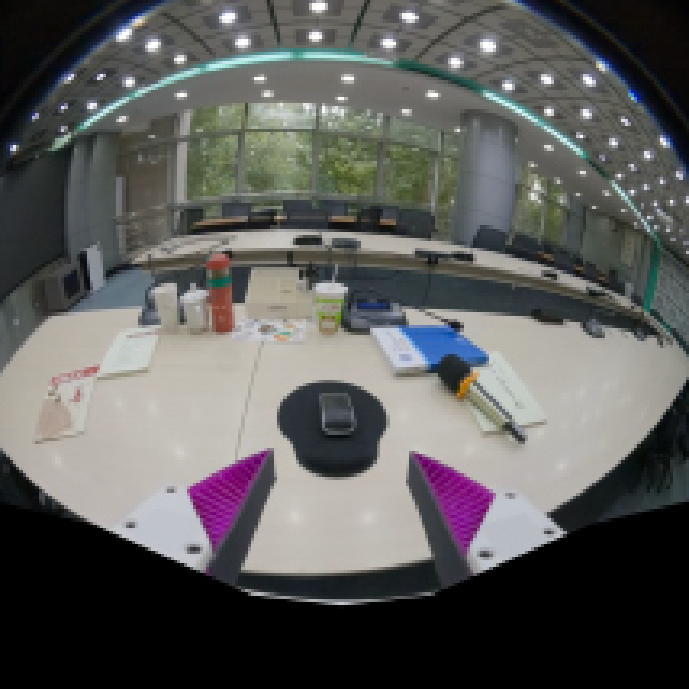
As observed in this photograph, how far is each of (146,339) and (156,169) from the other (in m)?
5.436

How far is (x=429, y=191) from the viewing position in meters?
5.044

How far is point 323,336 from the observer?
0.804 m

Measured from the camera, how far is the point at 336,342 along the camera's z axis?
2.543ft

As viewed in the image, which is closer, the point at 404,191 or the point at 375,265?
the point at 375,265

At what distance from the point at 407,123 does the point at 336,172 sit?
1855 millimetres

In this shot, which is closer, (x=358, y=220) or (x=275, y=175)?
(x=358, y=220)

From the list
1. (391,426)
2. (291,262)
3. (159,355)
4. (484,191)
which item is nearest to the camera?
(391,426)

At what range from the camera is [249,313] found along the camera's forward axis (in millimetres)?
862

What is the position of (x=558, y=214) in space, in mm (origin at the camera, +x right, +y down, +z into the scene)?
(5804, -3569, 5244)

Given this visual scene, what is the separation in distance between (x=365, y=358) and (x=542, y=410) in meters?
0.482

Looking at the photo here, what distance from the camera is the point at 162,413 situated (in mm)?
477

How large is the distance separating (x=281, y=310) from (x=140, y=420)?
0.546 metres

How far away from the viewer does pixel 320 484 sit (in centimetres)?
40.1

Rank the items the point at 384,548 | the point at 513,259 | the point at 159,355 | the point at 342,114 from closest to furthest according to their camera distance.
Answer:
the point at 384,548 → the point at 159,355 → the point at 513,259 → the point at 342,114

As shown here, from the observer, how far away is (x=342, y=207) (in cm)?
440.4

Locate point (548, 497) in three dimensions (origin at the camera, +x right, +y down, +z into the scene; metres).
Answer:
(0.384, 0.283, 0.355)

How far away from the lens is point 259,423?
499 millimetres

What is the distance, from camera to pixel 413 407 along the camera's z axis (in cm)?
57.3

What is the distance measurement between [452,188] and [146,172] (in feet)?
20.715

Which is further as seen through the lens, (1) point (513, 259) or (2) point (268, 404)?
(1) point (513, 259)

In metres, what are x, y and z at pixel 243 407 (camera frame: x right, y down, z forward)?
(-0.203, 0.125, 0.530)

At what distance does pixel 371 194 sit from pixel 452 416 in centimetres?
543.2
